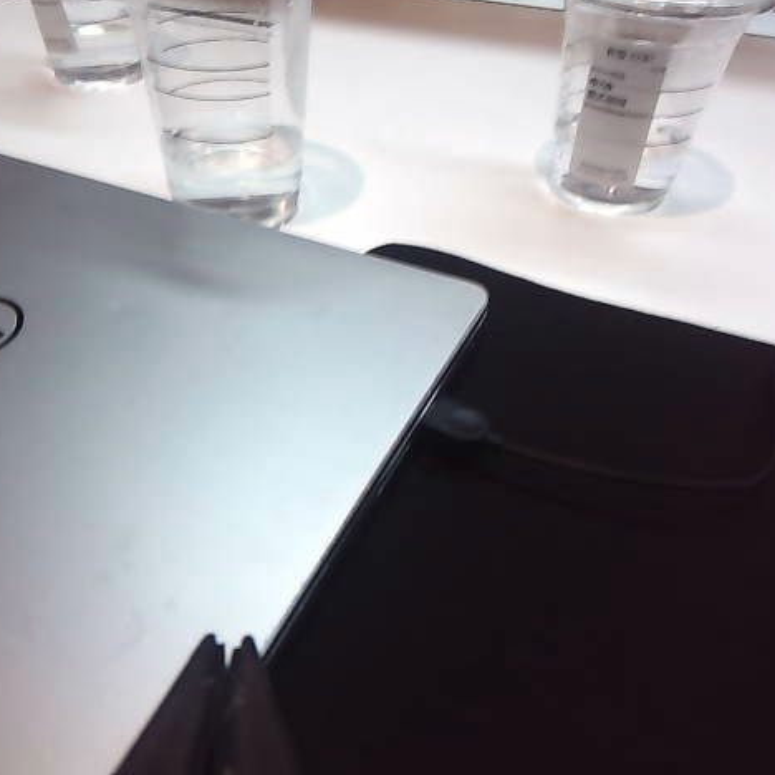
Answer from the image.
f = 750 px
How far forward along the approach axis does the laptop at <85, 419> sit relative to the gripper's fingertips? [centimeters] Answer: 13.2
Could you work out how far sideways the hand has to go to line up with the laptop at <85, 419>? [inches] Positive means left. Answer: 2.5
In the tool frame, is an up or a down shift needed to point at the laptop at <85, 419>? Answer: down
